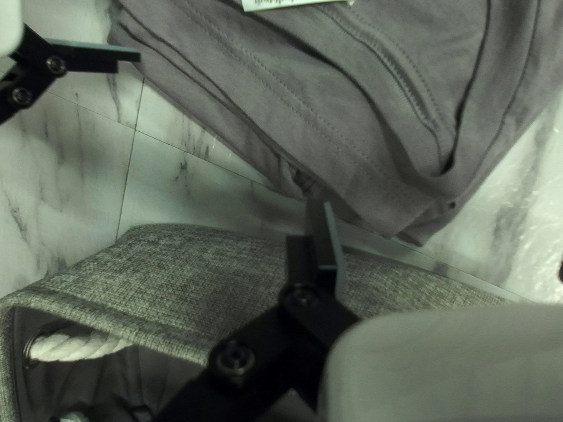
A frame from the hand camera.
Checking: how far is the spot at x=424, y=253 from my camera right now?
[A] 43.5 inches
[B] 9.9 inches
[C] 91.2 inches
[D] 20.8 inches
B
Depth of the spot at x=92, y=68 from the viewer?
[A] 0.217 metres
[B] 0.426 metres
A
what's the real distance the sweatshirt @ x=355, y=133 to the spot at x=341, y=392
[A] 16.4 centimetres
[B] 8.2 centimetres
A
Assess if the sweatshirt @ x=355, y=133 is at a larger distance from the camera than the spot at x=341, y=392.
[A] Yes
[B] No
A
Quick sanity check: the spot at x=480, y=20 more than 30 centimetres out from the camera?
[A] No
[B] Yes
A
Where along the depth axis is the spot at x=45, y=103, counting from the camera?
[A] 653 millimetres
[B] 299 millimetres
B
